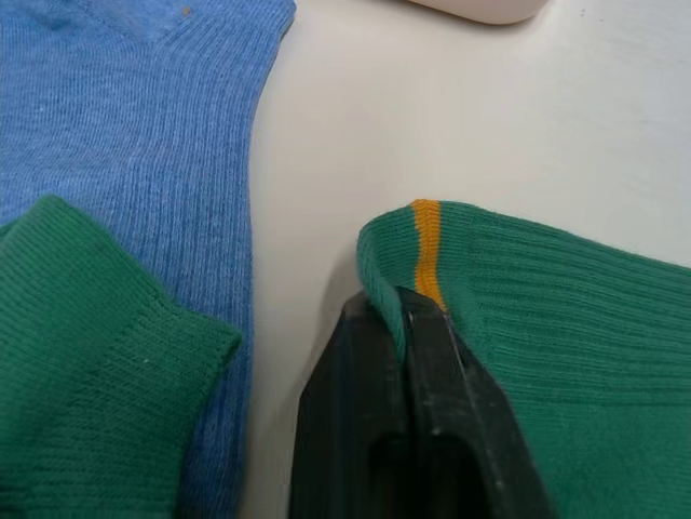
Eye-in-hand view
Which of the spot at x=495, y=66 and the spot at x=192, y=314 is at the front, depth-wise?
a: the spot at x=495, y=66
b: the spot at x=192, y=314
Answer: b
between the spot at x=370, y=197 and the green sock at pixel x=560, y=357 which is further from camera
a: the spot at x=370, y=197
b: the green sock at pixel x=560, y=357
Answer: a
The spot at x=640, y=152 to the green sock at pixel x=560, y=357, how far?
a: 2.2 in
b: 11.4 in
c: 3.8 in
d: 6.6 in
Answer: c
